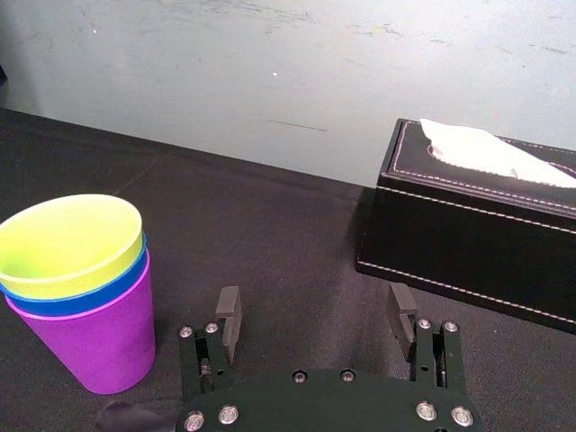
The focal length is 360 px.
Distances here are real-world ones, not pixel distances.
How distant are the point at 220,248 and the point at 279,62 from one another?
1.457ft

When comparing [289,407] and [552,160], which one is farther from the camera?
[552,160]

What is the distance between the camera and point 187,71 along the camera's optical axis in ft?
2.31

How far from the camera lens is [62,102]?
2.837 feet

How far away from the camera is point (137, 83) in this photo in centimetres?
75.8

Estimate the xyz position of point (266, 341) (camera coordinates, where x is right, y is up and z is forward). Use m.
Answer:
(-0.017, -0.082, 0.243)

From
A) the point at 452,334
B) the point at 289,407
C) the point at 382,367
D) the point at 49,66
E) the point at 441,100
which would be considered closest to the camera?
the point at 289,407

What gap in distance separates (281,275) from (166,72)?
605mm

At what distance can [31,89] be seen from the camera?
877 millimetres

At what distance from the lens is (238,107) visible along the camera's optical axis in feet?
2.32

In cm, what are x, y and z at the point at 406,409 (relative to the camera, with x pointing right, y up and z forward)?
(3.7, -6.0, 11.3)

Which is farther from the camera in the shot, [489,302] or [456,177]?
[489,302]

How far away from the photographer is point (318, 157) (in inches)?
27.96

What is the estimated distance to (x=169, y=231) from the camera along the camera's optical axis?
330 mm

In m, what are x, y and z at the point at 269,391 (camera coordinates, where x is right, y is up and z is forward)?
(-0.007, -0.057, 0.118)

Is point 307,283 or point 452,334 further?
point 307,283

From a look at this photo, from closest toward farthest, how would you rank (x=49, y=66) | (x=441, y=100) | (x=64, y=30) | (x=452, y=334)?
(x=452, y=334)
(x=441, y=100)
(x=64, y=30)
(x=49, y=66)

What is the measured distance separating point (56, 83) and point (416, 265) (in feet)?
3.08

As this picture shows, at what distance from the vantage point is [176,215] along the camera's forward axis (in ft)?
1.15

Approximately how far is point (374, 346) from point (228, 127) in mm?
602

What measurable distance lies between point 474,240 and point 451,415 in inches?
6.61

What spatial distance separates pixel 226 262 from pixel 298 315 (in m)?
0.08

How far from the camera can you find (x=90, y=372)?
0.18 metres
